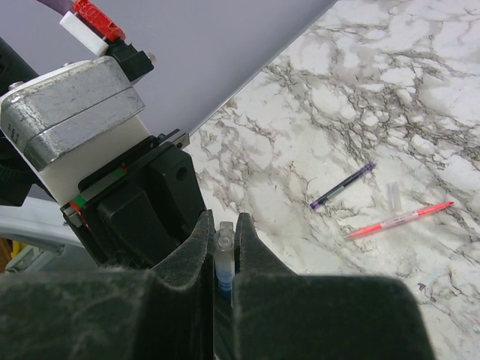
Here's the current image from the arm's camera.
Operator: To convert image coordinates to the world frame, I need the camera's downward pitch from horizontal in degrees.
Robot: 51
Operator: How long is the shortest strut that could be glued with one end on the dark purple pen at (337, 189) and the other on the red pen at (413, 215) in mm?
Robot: 62
